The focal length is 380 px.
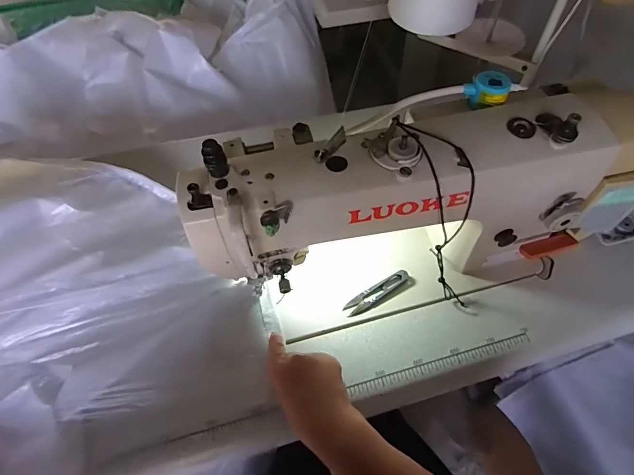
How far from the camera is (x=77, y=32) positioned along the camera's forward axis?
1.155 metres

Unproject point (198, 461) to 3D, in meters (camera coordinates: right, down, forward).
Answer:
(-0.131, 0.252, 0.442)

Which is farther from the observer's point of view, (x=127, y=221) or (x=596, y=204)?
(x=127, y=221)

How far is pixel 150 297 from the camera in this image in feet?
1.725

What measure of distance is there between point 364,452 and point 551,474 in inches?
22.71

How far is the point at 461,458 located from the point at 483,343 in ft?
2.563

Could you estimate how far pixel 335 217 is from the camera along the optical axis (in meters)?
0.374

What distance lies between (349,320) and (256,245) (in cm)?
19.5

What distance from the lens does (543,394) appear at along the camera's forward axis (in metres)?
0.680

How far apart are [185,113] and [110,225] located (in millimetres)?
448

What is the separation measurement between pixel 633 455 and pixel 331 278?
61.3 cm

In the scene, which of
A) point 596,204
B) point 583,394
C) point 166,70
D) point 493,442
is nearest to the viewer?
point 596,204

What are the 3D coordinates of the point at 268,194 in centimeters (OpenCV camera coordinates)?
(-4.2, -3.9, 35.2)

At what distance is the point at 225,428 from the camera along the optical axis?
1.488ft

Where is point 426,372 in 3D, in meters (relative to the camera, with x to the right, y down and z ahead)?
(0.140, 0.171, 0.473)

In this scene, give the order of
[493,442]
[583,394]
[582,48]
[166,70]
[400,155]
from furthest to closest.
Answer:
[493,442] → [166,70] → [582,48] → [583,394] → [400,155]

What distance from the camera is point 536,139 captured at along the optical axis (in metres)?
0.376

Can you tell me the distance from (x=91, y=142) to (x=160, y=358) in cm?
76.4

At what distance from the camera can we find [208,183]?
1.177ft

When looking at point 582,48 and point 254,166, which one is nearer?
point 254,166

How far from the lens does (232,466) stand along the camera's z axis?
0.439 meters

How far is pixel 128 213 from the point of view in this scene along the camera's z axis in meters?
0.578

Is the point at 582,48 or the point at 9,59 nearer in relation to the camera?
the point at 582,48
